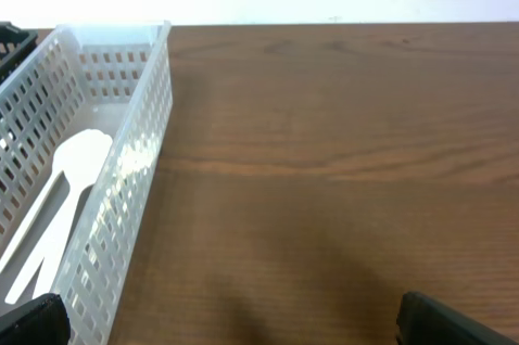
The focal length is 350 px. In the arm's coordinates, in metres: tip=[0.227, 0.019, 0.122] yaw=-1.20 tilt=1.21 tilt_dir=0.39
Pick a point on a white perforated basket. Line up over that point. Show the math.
White perforated basket: pixel (90, 82)
Where the gripper would land: below the picture
Error right in the picture ≈ -0.159 m
Error up in the picture ≈ 0.322 m
Picture right, in the arm's axes = (cos(yaw), sin(yaw)) = (cos(-1.20), sin(-1.20)) = (0.362, -0.932)
Picture up, in the arm's axes = (-sin(yaw), cos(yaw)) = (0.932, 0.362)
Move = error right × picture right + error up × picture up = -0.159 × (0.362, -0.932) + 0.322 × (0.932, 0.362) = (0.243, 0.265) m
New position = tip + move = (0.227, 0.019) + (0.243, 0.265) = (0.470, 0.284) m
Distance to move = √(0.243² + 0.265²) = 0.360 m
Lined up to begin with (within 0.02 m)? 0.360 ≥ 0.02, so no
